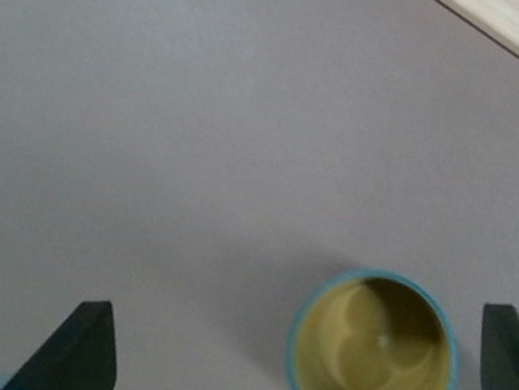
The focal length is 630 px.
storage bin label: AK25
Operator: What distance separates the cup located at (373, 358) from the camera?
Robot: 375 mm
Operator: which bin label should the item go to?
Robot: bin AK25
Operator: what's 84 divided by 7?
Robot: 12
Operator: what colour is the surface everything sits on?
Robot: it's a plain grey.
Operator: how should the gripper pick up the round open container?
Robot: line the fingers up on either side of it and close gently so it doesn't tip.
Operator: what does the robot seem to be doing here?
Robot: reaching to grasp something
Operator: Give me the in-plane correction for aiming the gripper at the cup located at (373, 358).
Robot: right: 32 mm, down: 110 mm
